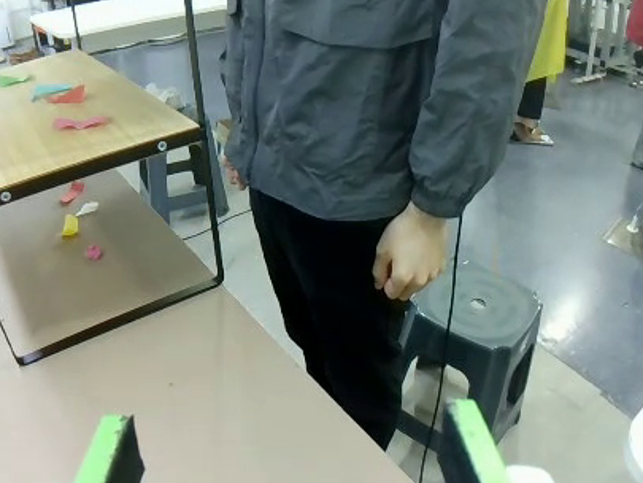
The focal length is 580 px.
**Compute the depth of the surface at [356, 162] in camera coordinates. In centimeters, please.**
64.9

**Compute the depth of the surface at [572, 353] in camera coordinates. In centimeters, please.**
160.5

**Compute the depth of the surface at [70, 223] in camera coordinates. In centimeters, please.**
62.5

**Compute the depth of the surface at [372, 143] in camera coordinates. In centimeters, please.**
63.6

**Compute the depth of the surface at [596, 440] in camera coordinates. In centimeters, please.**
132.7

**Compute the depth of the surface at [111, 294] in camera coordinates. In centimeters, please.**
52.7

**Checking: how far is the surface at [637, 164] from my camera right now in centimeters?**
266.0

